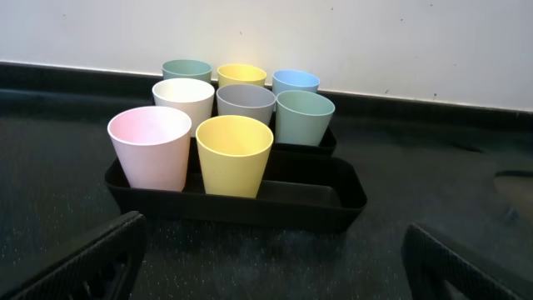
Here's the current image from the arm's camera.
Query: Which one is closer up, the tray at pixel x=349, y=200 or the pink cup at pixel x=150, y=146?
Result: The pink cup.
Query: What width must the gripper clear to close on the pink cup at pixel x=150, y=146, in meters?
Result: Approximately 0.06 meters.
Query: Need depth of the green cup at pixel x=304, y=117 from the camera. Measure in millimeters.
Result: Approximately 316 millimeters.
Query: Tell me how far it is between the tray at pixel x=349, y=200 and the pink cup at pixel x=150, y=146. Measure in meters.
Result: Approximately 0.22 meters.
